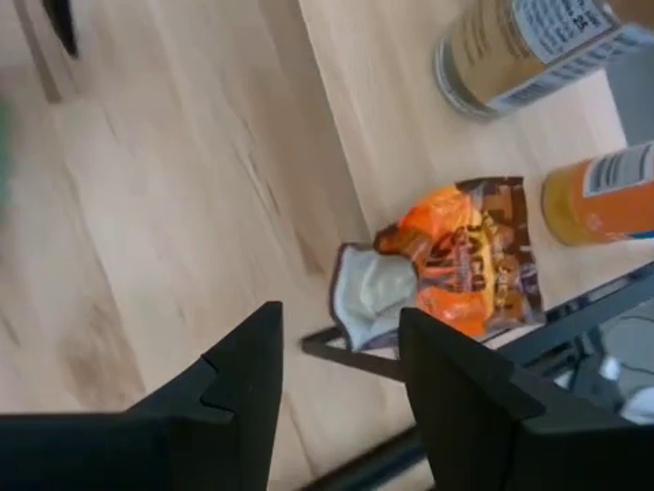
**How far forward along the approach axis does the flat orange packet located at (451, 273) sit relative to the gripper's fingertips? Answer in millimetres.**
82

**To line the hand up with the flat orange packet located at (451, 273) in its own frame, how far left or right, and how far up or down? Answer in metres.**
0.055 right and 0.023 down

